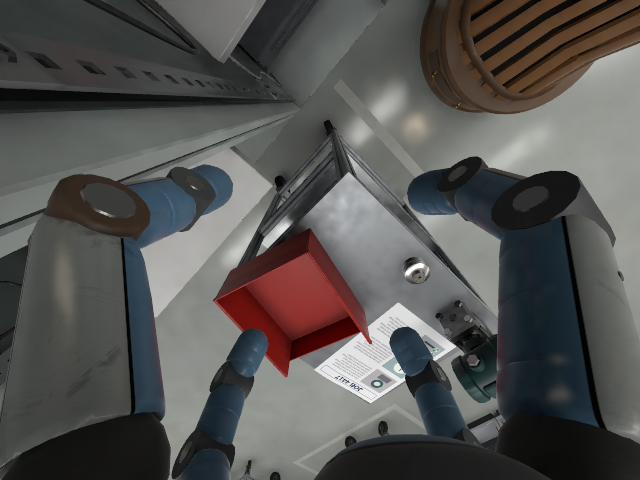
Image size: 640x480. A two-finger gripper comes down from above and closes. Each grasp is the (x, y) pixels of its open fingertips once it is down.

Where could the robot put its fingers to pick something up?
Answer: [[399, 276], [431, 261]]

